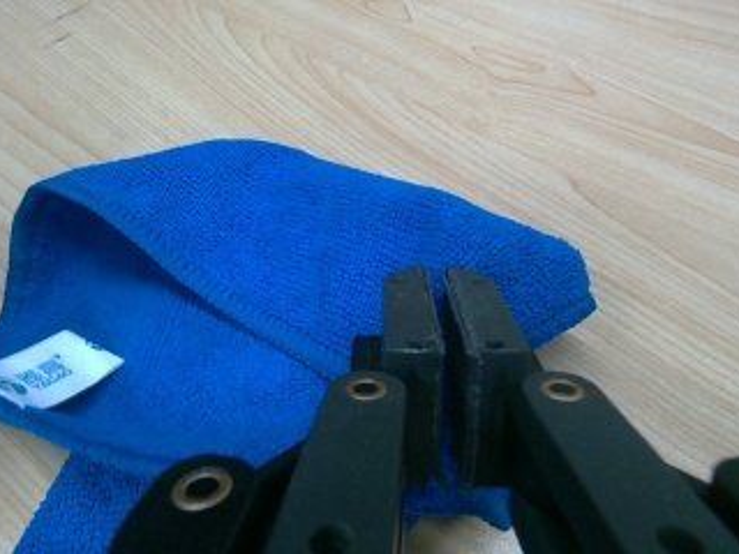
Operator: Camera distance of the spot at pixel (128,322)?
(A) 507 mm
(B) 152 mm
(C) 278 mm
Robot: B
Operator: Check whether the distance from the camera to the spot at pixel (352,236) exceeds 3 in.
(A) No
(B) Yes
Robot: B
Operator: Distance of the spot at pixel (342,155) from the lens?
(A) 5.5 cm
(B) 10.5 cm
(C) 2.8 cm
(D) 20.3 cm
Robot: D
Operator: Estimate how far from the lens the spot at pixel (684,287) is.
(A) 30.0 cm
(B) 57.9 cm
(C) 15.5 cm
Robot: C
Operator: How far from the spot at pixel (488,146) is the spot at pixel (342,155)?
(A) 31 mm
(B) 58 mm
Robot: B
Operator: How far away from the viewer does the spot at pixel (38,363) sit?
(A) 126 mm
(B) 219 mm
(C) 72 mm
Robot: A
